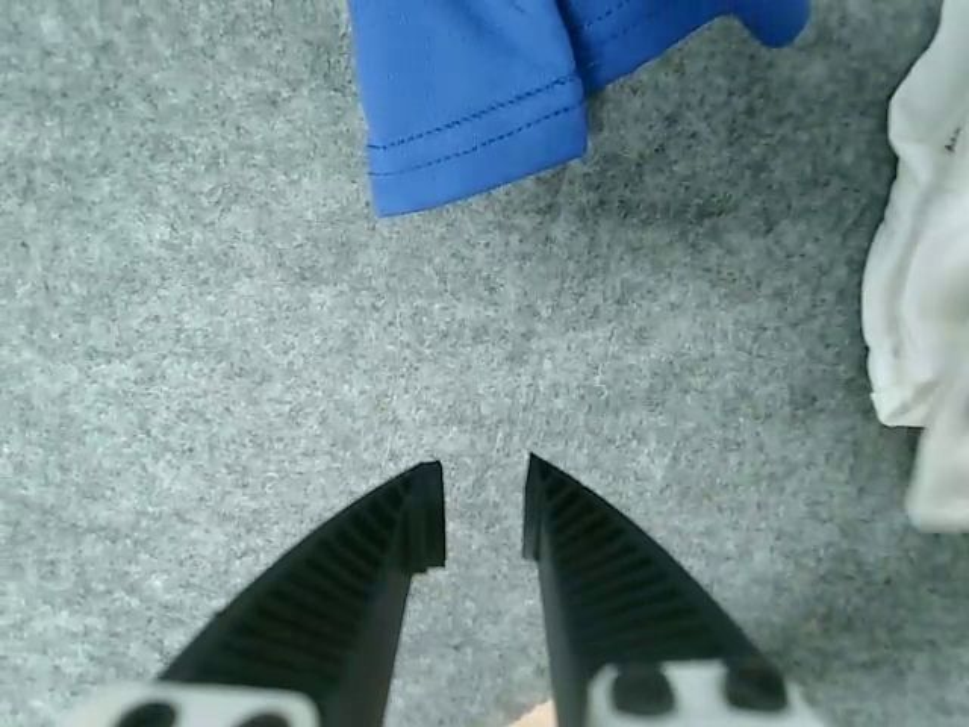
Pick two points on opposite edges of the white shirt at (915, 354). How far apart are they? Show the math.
Physical span ≈ 13.5 cm
Opposite edges: (915, 64), (915, 526)
Span in the image = 526 − 64 = 462 px
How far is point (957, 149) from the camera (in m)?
0.163
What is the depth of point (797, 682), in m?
0.231
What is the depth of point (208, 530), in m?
0.220
